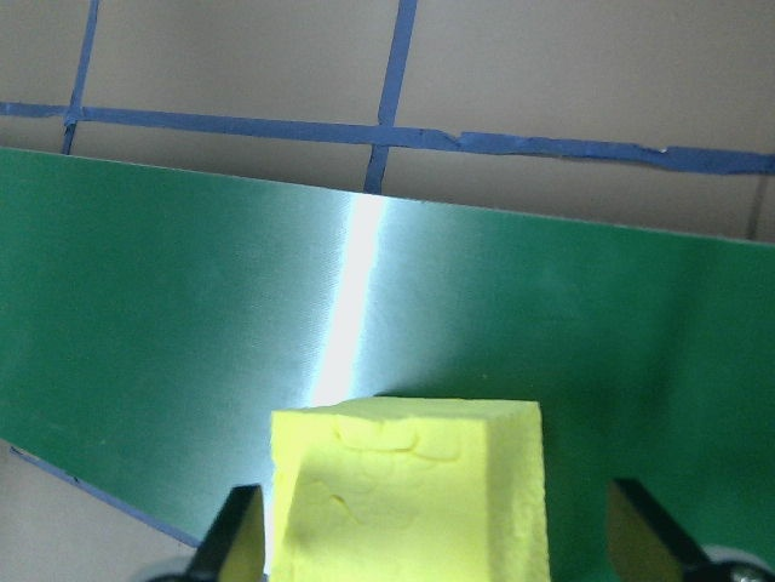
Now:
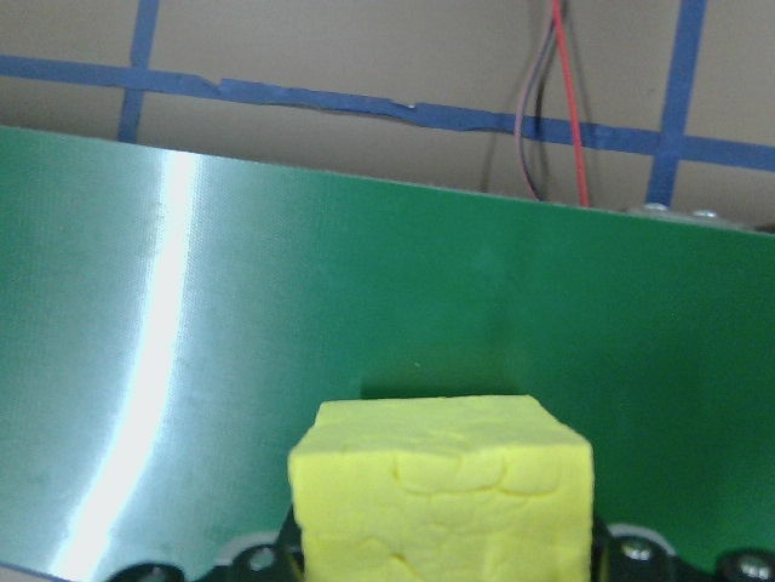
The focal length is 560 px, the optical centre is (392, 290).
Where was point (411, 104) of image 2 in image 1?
[662, 149]
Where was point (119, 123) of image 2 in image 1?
[365, 175]
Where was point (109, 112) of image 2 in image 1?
[357, 166]
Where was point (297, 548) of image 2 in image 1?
on the gripper
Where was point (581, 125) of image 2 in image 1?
out of view
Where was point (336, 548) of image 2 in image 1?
moved
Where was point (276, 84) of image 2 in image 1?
[516, 134]
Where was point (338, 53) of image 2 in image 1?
[582, 101]
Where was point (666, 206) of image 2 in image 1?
out of view
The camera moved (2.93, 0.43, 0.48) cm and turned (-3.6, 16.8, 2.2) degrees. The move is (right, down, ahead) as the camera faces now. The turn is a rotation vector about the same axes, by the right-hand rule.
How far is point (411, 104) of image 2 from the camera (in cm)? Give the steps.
Match in image 1: (662, 149)
Lens distortion: small
Without the rotation = (662, 149) rotated by (3.6, -16.8, -2.2) degrees = (477, 118)
Disparity in x = 477 - 411 = 66 px
Pixels from centre = 477 - 392 = 85 px
Depth = (focal length · move right - pixels from centre · move ahead) / disparity = (560 · 2.93 - 85 · 0.48) / 66 = (1640.8 - 40.8) / 66 = 1600 / 66 = 24.2 cm
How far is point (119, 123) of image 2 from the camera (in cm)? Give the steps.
Match in image 1: (365, 175)
Lens distortion: small
Without the rotation = (365, 175) rotated by (3.6, -16.8, -2.2) degrees = (186, 134)
Disparity in x = 186 - 119 = 67 px
Pixels from centre = 186 - 392 = -206 px
Depth = (focal length · move right - pixels from centre · move ahead) / disparity = (560 · 2.93 - (-206) · 0.48) / 67 = (1640.8 - (-98.88)) / 67 = 1739.68 / 67 = 26.0 cm
